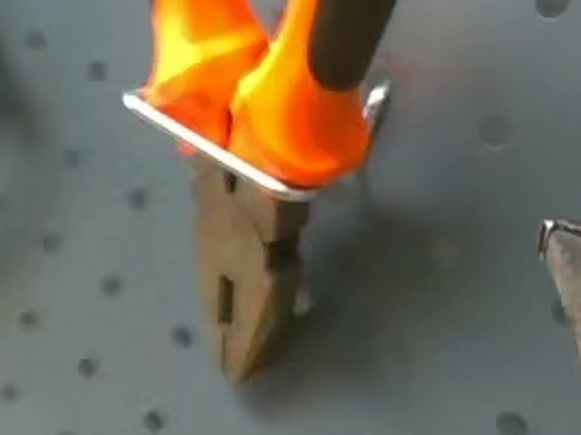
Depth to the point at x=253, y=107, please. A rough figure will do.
approx. 0.13 m
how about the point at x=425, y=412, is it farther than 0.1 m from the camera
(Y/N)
Y
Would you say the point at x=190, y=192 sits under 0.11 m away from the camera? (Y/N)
N
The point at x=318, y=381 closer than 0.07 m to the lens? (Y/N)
N
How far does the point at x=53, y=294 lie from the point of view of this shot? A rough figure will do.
approx. 0.22 m
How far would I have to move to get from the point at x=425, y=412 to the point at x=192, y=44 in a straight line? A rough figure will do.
approx. 0.09 m
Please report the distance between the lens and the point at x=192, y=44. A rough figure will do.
approx. 0.13 m
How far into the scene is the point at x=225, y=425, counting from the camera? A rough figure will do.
approx. 0.20 m
